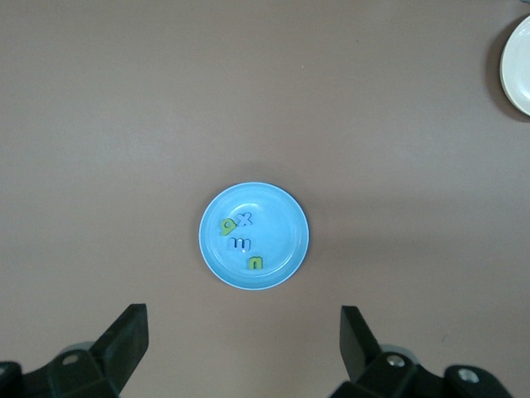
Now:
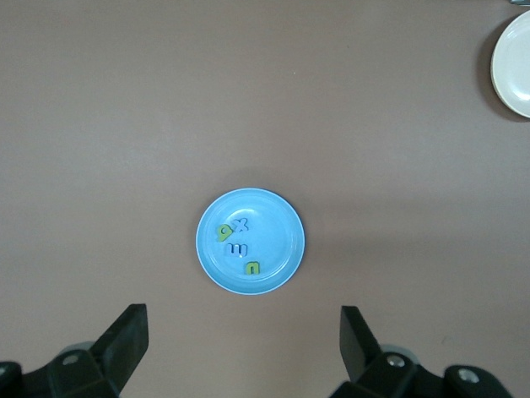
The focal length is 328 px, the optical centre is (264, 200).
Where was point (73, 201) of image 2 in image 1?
[73, 191]
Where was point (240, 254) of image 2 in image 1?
[243, 249]
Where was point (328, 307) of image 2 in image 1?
[330, 303]
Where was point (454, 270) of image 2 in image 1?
[456, 269]
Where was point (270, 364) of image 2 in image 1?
[270, 360]
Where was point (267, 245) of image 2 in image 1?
[270, 240]
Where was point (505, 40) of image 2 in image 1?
[516, 38]
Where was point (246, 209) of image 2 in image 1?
[250, 204]
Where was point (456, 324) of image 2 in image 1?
[457, 323]
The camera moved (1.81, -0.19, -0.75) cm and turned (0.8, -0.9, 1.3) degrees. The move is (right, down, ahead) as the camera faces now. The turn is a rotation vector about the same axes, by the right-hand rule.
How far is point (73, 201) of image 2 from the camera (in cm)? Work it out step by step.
In image 1: (73, 191)
Lens distortion: small
With the camera's turn undone = (73, 191) rotated by (-0.8, 0.9, -1.3) degrees = (80, 200)
Disparity in x = 80 − 73 = 7 px, too small to triangulate
Estimated depth ≈ 61.3 cm
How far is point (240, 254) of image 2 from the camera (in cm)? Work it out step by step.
In image 1: (243, 249)
Lens distortion: small
With the camera's turn undone = (243, 249) rotated by (-0.8, 0.9, -1.3) degrees = (249, 254)
Disparity in x = 249 − 240 = 9 px, too small to triangulate
Estimated depth ≈ 62.0 cm
